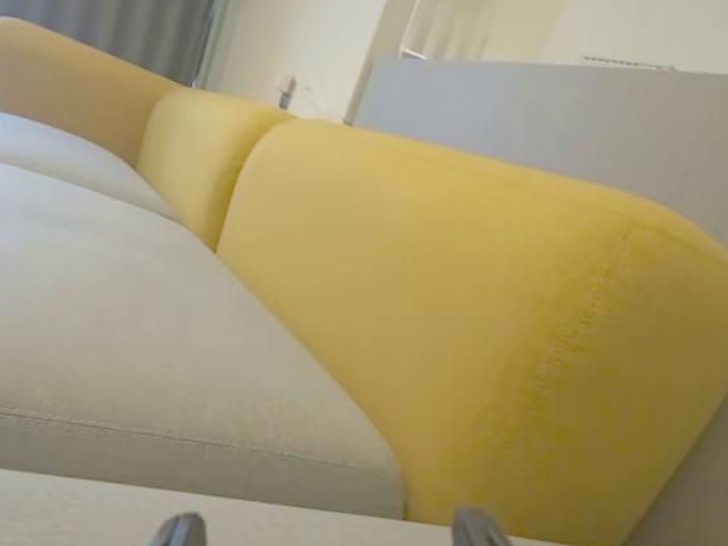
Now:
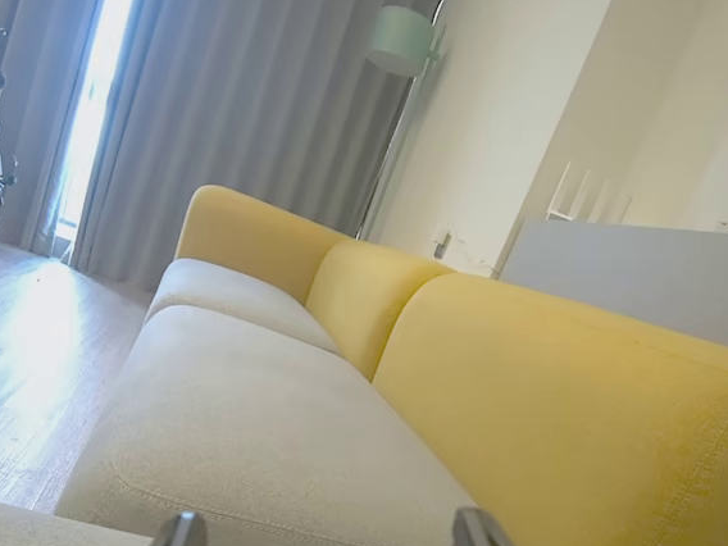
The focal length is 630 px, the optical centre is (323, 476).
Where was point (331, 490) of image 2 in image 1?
[154, 372]
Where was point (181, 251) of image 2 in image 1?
out of view
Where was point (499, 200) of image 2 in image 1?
[346, 38]
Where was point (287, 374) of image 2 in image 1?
[104, 238]
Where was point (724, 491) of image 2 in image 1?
[603, 346]
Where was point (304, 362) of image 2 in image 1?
[127, 224]
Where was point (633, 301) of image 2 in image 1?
[494, 149]
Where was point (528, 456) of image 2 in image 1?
[390, 323]
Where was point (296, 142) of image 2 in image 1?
out of view
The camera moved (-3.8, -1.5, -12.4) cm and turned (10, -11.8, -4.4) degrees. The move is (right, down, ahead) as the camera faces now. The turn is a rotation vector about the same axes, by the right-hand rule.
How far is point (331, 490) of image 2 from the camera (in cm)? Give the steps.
Same point in image 1: (154, 372)
Lens distortion: small
With the camera's turn undone = (154, 372) rotated by (-10, 11.8, 4.4) degrees = (293, 477)
Shift in x = 293 − 331 = -38 px
Pixels from centre = 293 − 323 = -30 px
Depth = (focal length × move right − pixels from centre × move ahead) / shift = (630 × (-3.8) − (-30) × (-12.4)) / (-38) = (-2394 − 372) / (-38) = -2766 / (-38) = 72.8 cm
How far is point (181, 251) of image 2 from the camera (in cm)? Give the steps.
Same point in image 1: out of view, so can't triangulate
Depth ≈ 283.9 cm
